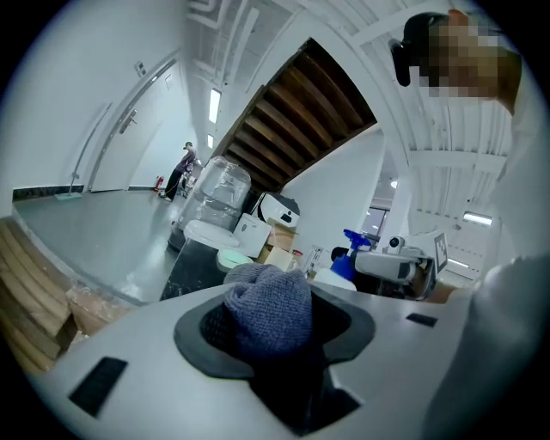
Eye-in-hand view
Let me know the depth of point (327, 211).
Maybe 148.1 cm.

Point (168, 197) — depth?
Estimated at 260.2 cm.

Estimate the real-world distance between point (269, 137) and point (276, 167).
approx 59.2 cm

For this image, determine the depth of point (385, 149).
123.7 cm.

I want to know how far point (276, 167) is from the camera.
Looks like 221.4 cm.

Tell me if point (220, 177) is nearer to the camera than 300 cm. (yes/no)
Yes

